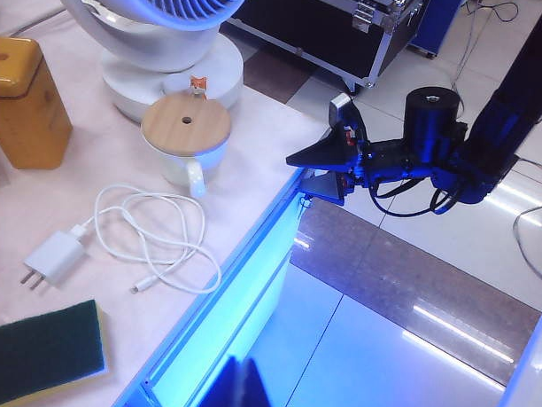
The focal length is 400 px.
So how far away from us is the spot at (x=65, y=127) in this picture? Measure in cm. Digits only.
54.3
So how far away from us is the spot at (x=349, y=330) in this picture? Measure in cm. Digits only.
120.0
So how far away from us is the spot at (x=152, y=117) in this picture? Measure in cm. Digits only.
48.3
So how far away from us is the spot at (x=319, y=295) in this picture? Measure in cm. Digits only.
125.6
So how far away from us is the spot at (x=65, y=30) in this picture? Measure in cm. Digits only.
70.6
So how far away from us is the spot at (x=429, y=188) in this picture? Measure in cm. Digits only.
157.3
